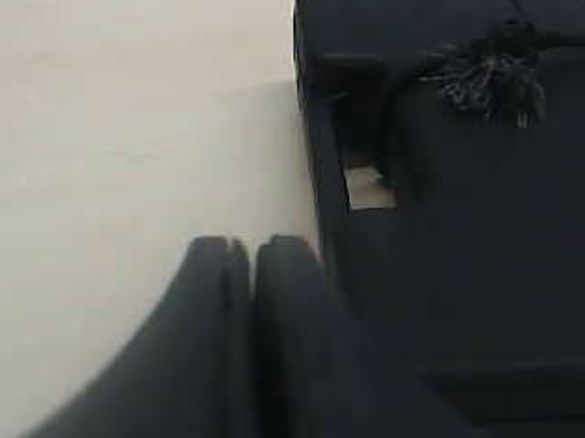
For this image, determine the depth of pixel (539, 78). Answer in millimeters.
417 mm
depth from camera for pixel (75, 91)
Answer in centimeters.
53.3 cm
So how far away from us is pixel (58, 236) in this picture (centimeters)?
43.2 cm
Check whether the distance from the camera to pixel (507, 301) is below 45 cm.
yes
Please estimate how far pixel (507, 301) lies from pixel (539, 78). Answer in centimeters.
14.4 cm
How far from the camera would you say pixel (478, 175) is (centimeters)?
36.4 cm
